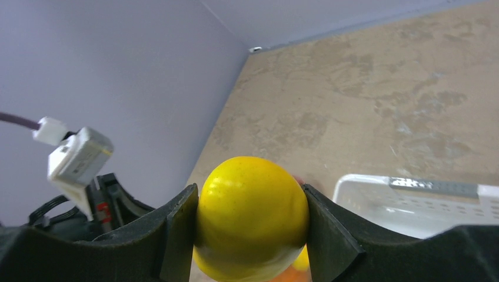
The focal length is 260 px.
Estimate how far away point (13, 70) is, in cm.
51.3
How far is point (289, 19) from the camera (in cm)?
67.6
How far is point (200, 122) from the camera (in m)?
0.797
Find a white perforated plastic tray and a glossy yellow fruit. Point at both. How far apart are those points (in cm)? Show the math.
White perforated plastic tray: pixel (416, 207), depth ≈ 32.2 cm
Glossy yellow fruit: pixel (252, 220), depth ≈ 10.6 cm
Offset in the image plane ≈ 21.4 cm
Depth offset = 32.2 − 10.6 = 21.6 cm
Distance = √(offset in the image plane² + depth offset²) = √(21.4² + 21.6²) = 30.4 cm
